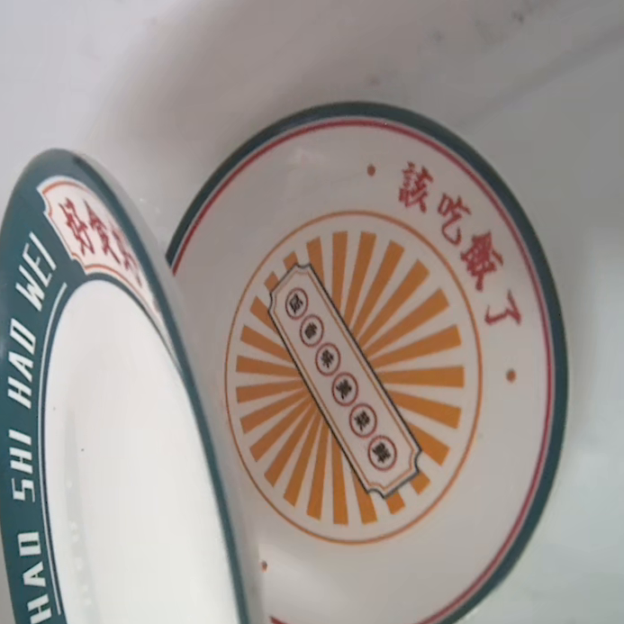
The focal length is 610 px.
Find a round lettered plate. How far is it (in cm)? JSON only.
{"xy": [359, 270], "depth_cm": 21.1}
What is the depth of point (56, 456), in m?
0.192
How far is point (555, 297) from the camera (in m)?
0.177
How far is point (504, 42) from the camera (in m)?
0.184
